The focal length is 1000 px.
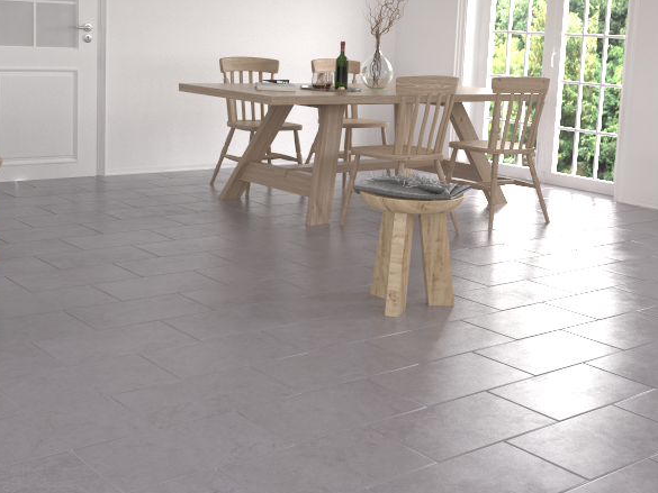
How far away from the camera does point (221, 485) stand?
2521 mm

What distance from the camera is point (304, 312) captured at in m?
4.02

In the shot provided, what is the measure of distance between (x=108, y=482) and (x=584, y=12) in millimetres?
5873

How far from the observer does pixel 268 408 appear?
3.02m

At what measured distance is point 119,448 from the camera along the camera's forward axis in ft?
8.89

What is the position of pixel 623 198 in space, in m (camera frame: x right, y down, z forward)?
(2.09, -0.34, 7.00)

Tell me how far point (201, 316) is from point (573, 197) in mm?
4002

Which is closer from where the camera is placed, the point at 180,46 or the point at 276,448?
the point at 276,448

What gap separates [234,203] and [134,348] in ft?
9.51

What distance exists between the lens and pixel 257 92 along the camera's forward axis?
564 centimetres

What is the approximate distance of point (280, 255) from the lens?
4982mm

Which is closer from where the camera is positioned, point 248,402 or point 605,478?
point 605,478

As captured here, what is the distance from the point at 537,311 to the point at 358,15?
4.82 meters

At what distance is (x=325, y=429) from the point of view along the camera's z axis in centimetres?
288

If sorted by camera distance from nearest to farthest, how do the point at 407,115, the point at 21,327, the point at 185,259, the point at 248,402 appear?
the point at 248,402, the point at 21,327, the point at 185,259, the point at 407,115

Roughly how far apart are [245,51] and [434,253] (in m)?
4.10

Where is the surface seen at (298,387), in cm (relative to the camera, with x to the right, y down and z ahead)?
(-9, 45, 320)

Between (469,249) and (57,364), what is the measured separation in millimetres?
2571

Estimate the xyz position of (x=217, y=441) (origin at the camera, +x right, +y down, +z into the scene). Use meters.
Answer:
(-0.30, 0.53, 2.77)

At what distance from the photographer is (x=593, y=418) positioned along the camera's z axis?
3032 millimetres

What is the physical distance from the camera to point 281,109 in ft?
20.9

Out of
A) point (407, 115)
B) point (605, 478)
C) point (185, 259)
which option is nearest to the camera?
point (605, 478)
